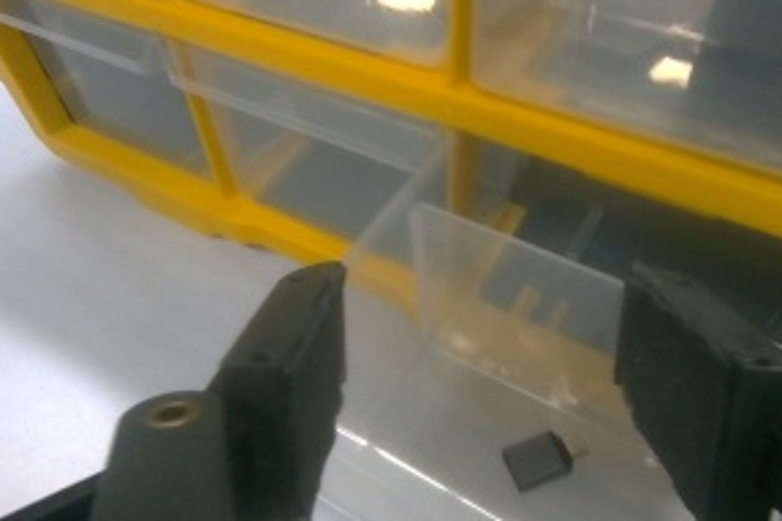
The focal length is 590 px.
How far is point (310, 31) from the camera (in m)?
0.191
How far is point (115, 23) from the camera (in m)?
0.228
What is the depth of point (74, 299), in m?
0.272
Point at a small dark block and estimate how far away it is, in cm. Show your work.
Pixel: (538, 459)
Edge pixels: (511, 471), (566, 447)
Span in pixels = √((566 − 511)² + (471 − 447)²) = 60 px
Physical span ≈ 1.9 cm
Distance from the camera = focal length × physical span / span in pixels = 590 × 1.9 / 60 = 18.7 cm
